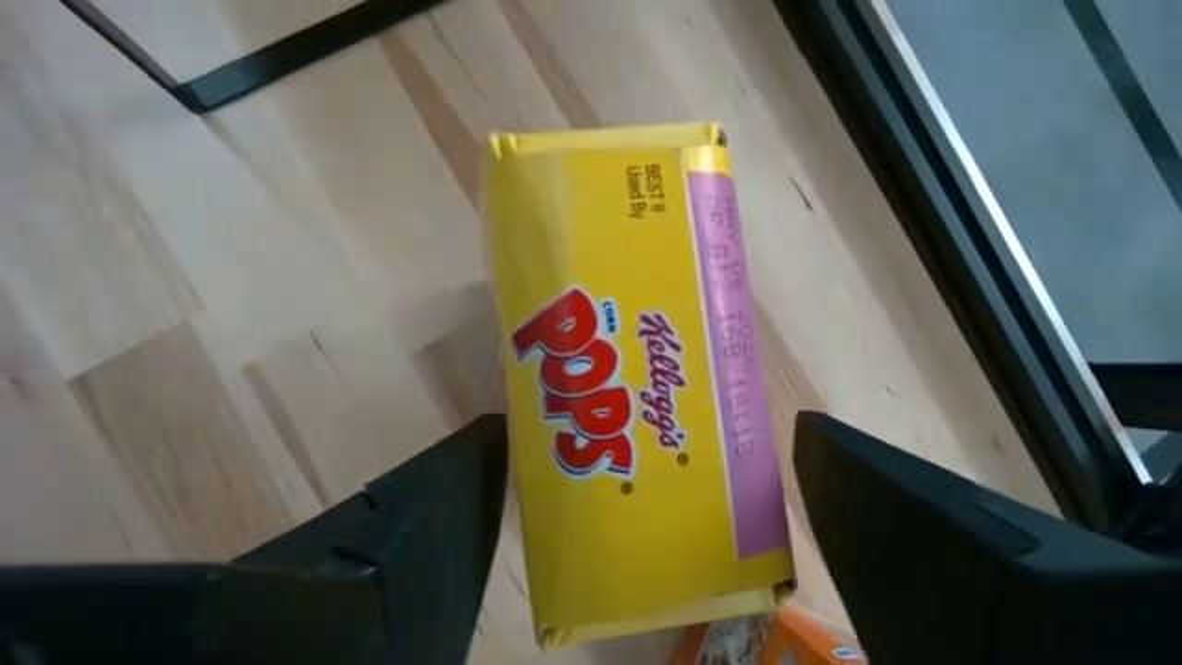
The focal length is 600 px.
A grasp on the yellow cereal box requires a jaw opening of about 37 mm.
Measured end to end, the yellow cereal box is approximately 71 mm.
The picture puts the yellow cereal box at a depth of 83 mm.
